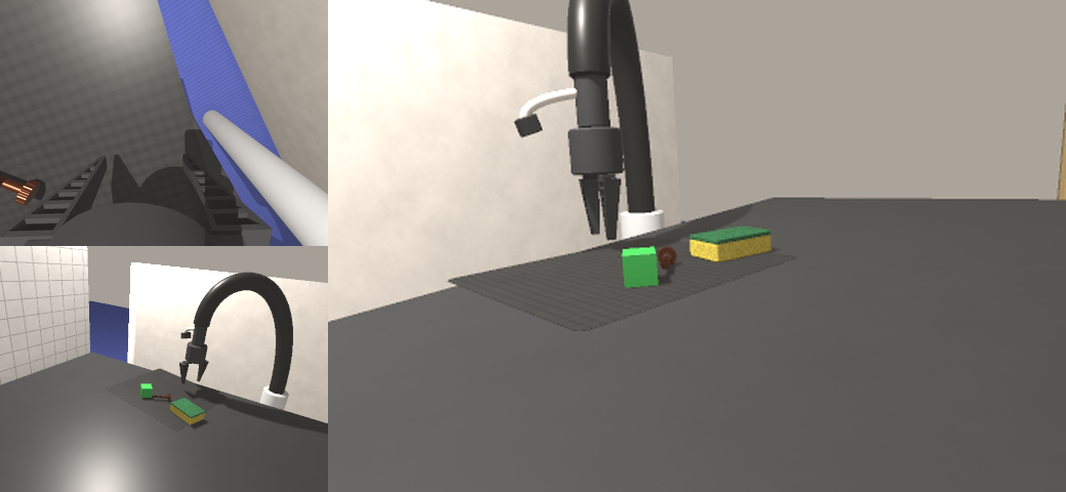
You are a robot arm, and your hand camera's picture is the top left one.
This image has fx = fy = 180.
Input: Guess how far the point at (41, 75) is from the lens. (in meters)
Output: 0.159 m
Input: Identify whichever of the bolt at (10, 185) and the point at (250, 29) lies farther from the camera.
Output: The point at (250, 29)
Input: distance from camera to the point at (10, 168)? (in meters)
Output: 0.184 m
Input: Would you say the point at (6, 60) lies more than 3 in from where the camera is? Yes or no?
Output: Yes
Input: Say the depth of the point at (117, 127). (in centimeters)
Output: 17.5 cm
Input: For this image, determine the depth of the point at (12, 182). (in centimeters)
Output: 17.5 cm
